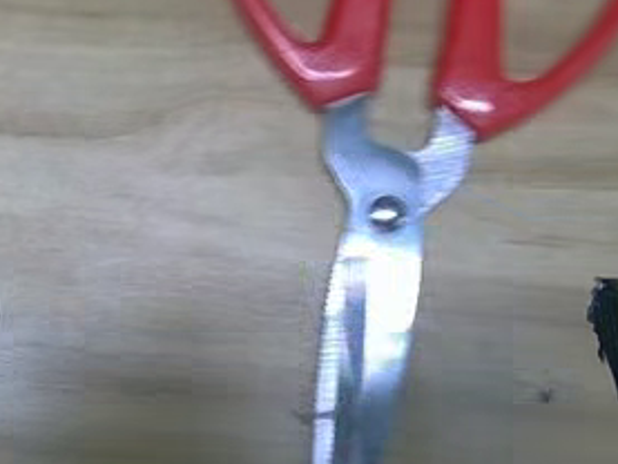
Could you check if the spot at (68,340) is closer to the camera than 3 inches? Answer yes or no.

no

Relative to the camera, is the spot at (45,424) farther off than the spot at (529,45)? Answer yes or no.

no

At what distance from the camera does the red-handled scissors @ (427,117) appear (inches)? Reply in plain English.

Looks like 6.4 inches.

What's the camera's distance to the spot at (509,74) (inches)? Reply in plain English.

6.5 inches or so.

Please tell me the depth of the spot at (302,172) as seen from the camera. In inches, please. Reply in plain English.

I'd say 6.2 inches.

distance the spot at (509,74) and the red-handled scissors @ (427,117)
In inches, please. Reply in plain English.

I get 0.7 inches.

How much distance separates the camera from the spot at (85,393) (inches)? Reply in plain English.

I'd say 5.8 inches.

